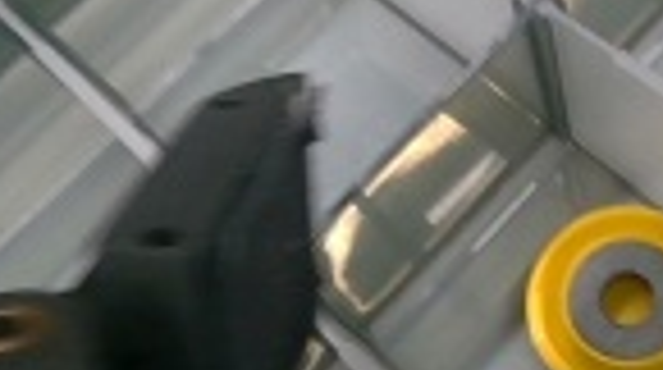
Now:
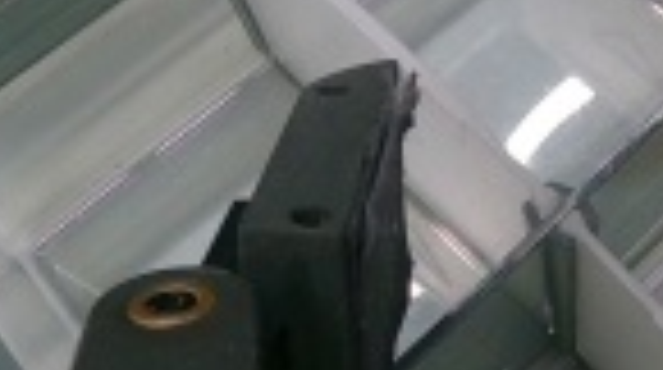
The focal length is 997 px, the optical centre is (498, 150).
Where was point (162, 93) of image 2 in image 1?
[32, 164]
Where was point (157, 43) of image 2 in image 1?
[27, 120]
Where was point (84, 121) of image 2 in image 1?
out of view
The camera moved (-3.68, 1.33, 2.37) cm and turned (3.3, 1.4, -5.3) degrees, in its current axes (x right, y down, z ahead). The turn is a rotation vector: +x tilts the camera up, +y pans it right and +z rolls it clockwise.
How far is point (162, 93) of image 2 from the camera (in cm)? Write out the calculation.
Same point in image 1: (32, 164)
Lens distortion: small
With the camera's turn undone = (32, 164) rotated by (-3.3, -1.4, 5.3) degrees = (-1, 177)
Disparity in x = -1 − 162 = -163 px
Pixels from centre = -1 − 498 = -499 px
Depth = (focal length × move right − pixels from centre × move ahead) / disparity = (997 × (-3.68) − (-499) × 2.37) / (-163) = (-3668.96 − (-1182.63)) / (-163) = -2486.33 / (-163) = 15.3 cm
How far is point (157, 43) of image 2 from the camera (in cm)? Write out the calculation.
Same point in image 1: (27, 120)
Lens distortion: small
With the camera's turn undone = (27, 120) rotated by (-3.3, -1.4, 5.3) degrees = (0, 132)
Disparity in x = 0 − 157 = -157 px
Pixels from centre = 0 − 498 = -498 px
Depth = (focal length × move right − pixels from centre × move ahead) / disparity = (997 × (-3.68) − (-498) × 2.37) / (-157) = (-3668.96 − (-1180.26)) / (-157) = -2488.7 / (-157) = 15.9 cm
